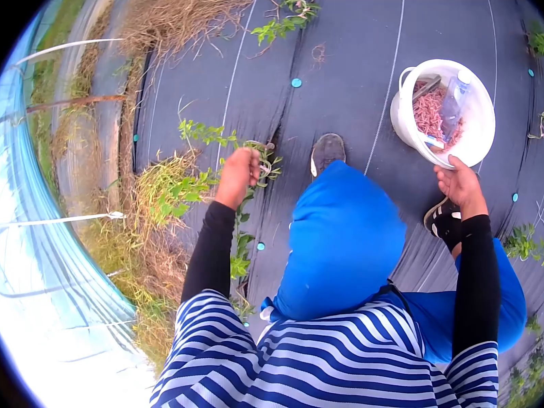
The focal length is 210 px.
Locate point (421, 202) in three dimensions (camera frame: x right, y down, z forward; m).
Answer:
(0.483, -0.008, 0.554)

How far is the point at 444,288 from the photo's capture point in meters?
0.529

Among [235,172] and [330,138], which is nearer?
[235,172]

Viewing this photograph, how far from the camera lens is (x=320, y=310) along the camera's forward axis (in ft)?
0.936

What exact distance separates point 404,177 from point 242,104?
1.875 ft

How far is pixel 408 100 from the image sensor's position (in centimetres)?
31.3

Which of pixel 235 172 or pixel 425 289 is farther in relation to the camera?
pixel 425 289

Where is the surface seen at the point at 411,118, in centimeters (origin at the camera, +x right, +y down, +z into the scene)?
(27.6, -17.6, 32.7)

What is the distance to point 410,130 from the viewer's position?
1.134 ft

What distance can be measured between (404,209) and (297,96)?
49.9cm

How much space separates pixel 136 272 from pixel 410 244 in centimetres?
141.6

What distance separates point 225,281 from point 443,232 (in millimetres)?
595

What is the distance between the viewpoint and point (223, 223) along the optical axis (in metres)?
0.370

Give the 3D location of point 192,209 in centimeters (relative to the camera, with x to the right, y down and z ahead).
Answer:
(-32.9, 2.0, 82.1)

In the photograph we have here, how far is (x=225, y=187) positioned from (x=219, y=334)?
247 millimetres

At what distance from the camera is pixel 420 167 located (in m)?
0.525

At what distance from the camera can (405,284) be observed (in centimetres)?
62.7

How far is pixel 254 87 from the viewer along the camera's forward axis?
1.913ft

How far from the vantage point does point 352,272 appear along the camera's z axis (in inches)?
8.45

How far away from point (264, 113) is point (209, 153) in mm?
237
